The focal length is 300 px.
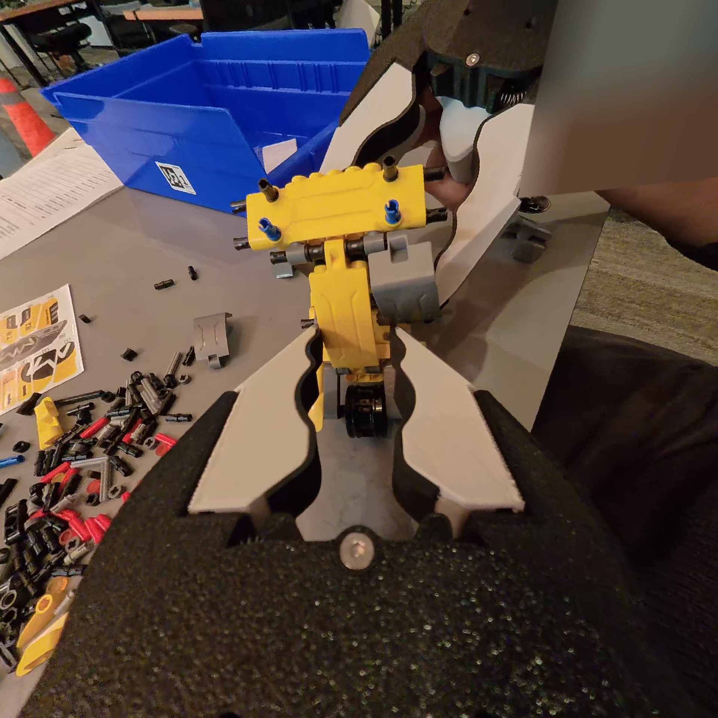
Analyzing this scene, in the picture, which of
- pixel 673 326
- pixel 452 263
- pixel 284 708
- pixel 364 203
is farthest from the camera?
pixel 673 326

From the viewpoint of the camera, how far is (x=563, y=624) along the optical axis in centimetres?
4.4

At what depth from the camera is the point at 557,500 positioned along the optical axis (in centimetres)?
6.4

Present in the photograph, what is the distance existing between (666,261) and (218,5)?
7.191ft

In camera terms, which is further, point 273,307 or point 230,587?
point 273,307

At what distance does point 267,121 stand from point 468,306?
423 mm

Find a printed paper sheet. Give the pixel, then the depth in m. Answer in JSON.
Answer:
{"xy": [46, 194], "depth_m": 0.410}

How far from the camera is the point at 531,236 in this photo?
238 mm

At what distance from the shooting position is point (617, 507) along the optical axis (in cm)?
21.9

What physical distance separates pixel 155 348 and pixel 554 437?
1.136ft

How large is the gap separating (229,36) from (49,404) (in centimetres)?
47.0

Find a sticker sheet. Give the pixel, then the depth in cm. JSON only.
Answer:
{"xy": [35, 341], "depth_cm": 25.5}

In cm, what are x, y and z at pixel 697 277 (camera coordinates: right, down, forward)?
(127.2, -30.6, 113.2)

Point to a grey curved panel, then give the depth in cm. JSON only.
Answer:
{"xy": [404, 287], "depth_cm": 11.5}

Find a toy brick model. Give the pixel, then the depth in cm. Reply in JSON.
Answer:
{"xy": [341, 248], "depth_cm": 11.9}

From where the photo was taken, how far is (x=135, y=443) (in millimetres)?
194

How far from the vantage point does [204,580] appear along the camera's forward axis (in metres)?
0.05

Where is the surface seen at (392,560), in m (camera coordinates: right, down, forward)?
(0.006, 0.034, 0.051)

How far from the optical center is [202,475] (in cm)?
6.8

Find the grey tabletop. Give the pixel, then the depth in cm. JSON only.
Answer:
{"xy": [136, 252], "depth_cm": 31.4}

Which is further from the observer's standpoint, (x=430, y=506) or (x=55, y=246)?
(x=55, y=246)

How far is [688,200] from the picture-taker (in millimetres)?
217
